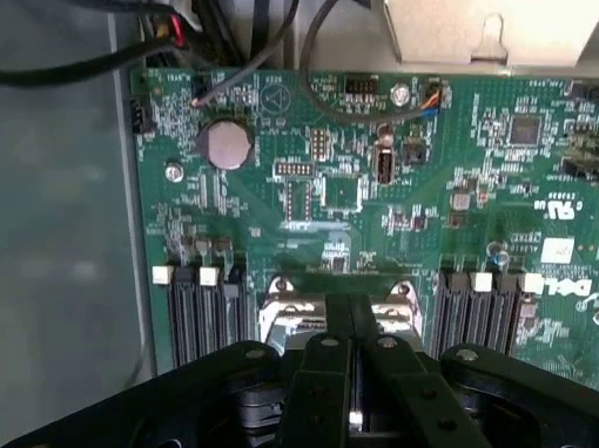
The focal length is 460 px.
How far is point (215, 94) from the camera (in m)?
0.184
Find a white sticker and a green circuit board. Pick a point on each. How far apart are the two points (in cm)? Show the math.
White sticker: pixel (558, 249), depth ≈ 20.1 cm
Green circuit board: pixel (511, 177), depth ≈ 19.3 cm
Difference across the image ≈ 4.0 cm
Depth difference = 20.1 - 19.3 = 0.8 cm
Straight-line distance = sqrt(difference across the image^2 + depth difference^2) = sqrt(4.0^2 + 0.8^2) = 4.1 cm
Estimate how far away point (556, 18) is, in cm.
9.8
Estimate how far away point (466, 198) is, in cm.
19.4
